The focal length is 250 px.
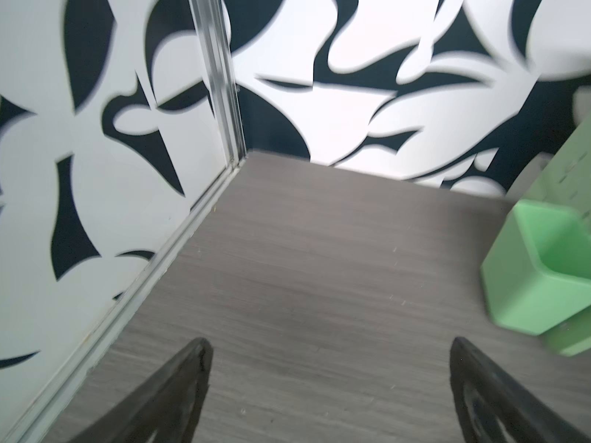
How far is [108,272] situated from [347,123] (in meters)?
0.40

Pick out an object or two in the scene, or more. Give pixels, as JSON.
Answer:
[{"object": "small green cup", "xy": [546, 268]}]

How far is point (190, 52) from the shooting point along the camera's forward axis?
381 millimetres

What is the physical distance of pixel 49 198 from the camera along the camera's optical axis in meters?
0.26

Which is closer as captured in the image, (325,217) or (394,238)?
(394,238)

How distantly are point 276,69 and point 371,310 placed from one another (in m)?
0.38

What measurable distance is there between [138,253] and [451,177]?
530mm

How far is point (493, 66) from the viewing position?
31.7cm

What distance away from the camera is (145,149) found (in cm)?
34.8

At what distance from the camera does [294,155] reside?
513 mm

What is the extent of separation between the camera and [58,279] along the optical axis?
0.941ft

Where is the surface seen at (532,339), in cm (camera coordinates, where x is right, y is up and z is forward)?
(26.5, -12.4, 24.8)

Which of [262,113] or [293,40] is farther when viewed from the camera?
[262,113]

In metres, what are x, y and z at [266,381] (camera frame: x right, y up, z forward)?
(-0.025, -0.138, 0.240)

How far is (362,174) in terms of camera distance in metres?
0.44

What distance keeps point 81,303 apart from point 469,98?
577mm

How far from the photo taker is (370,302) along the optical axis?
11.21 inches

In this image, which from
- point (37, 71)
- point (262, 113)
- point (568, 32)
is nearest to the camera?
point (37, 71)
